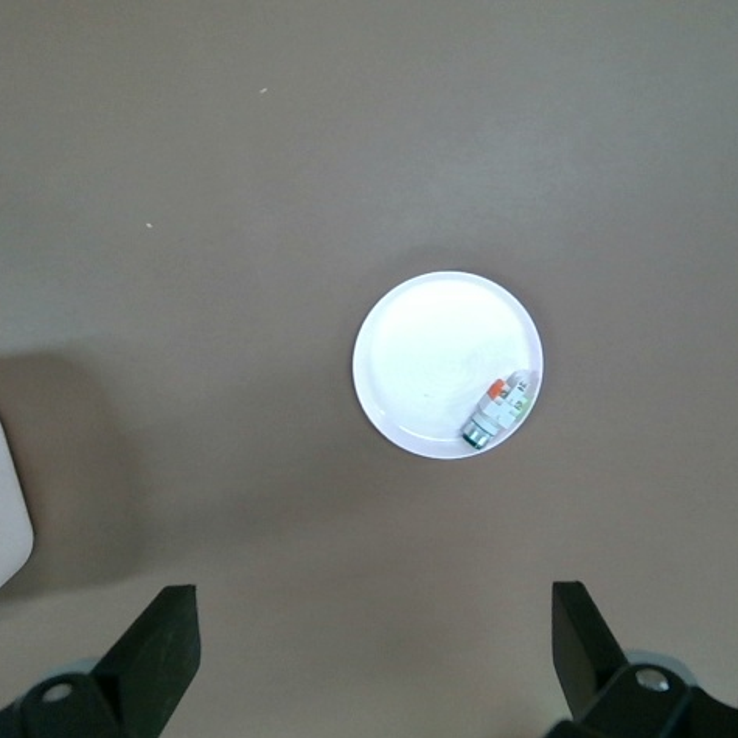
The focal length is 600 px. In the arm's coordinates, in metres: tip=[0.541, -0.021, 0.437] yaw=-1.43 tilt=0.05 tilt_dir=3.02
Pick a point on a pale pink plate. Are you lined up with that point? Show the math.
Pale pink plate: pixel (420, 365)
Going straight down, the gripper lands at: (405, 363)
Error right in the picture ≈ 0.015 m
Error up in the picture ≈ -0.003 m
Picture right, in the arm's axes = (cos(yaw), sin(yaw)) = (cos(-1.43), sin(-1.43)) = (0.140, -0.990)
Picture up, in the arm's axes = (-sin(yaw), cos(yaw)) = (0.990, 0.140)
Move = error right * picture right + error up * picture up = 0.015 * (0.140, -0.990) + (-0.003) * (0.990, 0.140) = (-0.001, -0.015) m
Goal = tip + move = (0.541, -0.021) + (-0.001, -0.015) = (0.540, -0.036) m
Length of the move = sqrt((-0.001)^2 + (-0.015)^2) = 0.015 m
Lined up (within 0.02 m)? 0.015 < 0.02, so yes
